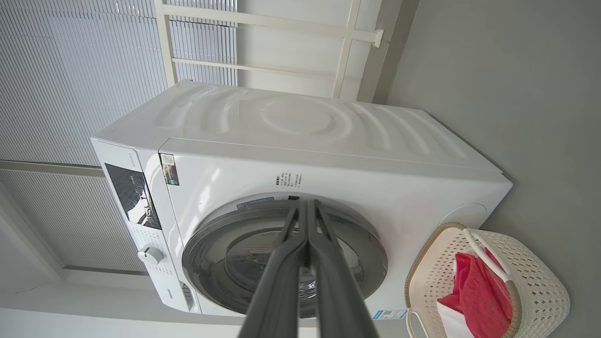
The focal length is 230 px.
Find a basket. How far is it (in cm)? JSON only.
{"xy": [535, 288], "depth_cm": 31.5}
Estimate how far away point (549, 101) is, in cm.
38.8
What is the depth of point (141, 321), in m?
1.67
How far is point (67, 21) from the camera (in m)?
1.03
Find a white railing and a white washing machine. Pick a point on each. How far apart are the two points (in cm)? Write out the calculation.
White railing: at (341, 32), depth ≈ 101.7 cm
White washing machine: at (224, 151), depth ≈ 41.0 cm
Difference in the image plane ≈ 65.8 cm
Depth difference = 101.7 - 41.0 = 60.7 cm
Straight-line distance = √(difference in the image plane² + depth difference²) = √(65.8² + 60.7²) = 89.5 cm
